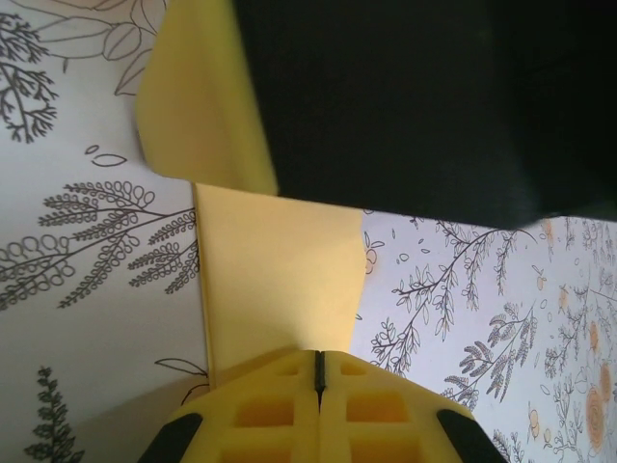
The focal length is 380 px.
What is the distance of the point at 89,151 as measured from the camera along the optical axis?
72 millimetres

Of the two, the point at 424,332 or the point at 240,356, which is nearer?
the point at 240,356

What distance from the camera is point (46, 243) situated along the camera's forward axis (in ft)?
0.22

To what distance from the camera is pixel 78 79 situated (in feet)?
0.24

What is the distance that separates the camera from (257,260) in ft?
0.29

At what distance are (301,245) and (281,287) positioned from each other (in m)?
0.01

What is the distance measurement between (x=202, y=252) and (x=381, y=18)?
0.198 feet

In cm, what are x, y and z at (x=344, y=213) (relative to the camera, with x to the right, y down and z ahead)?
(0.9, -0.5, 10.6)

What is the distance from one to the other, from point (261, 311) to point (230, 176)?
1.77 inches

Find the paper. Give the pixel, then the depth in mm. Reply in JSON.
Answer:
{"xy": [281, 281], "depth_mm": 92}

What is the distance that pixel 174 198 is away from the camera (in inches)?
3.25

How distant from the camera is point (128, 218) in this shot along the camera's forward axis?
0.08 m

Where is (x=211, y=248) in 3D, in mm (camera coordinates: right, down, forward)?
(-22, 4, 84)

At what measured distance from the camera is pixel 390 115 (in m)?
0.04

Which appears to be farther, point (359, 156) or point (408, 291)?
point (408, 291)

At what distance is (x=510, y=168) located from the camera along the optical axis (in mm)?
43

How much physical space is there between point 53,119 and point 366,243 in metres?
0.09

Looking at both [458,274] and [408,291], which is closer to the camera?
[408,291]
